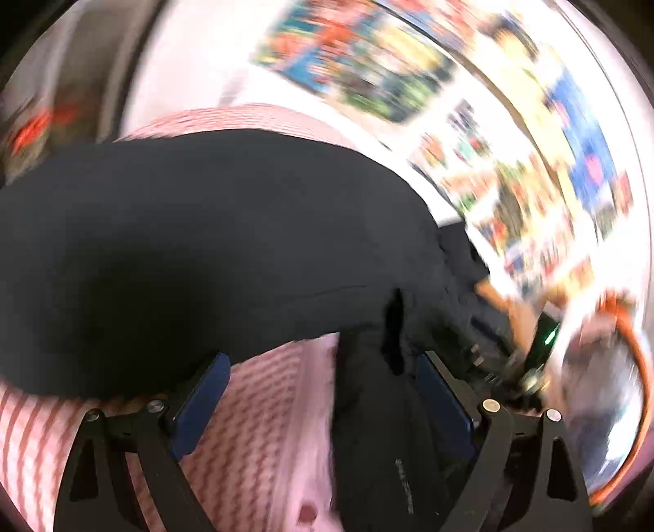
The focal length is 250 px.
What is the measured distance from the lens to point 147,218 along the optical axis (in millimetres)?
108

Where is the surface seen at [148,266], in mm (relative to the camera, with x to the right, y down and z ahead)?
(-85, -9, 101)

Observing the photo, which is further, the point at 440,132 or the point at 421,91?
the point at 440,132

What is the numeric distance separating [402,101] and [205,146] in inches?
24.33

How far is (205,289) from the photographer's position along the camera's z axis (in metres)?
0.121

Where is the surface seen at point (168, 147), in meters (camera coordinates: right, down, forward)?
(-0.109, -0.096, 0.133)

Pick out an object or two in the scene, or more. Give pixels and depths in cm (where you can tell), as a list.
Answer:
- green light (544,340)
- large dark garment (204,246): 12.7 cm
- pink patterned bed cover (262,413)

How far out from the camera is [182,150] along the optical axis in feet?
0.457

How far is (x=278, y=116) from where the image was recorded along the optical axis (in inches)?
9.56

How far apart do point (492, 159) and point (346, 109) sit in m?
0.455

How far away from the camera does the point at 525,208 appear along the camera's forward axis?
617 mm

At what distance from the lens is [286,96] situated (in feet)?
1.840

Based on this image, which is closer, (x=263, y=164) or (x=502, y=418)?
(x=502, y=418)

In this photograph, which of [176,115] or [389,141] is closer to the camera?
[176,115]

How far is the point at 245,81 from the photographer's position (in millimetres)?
537

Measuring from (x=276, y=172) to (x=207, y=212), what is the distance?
0.247 ft

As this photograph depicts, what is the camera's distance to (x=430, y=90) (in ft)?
1.584

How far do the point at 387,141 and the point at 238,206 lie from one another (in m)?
0.620
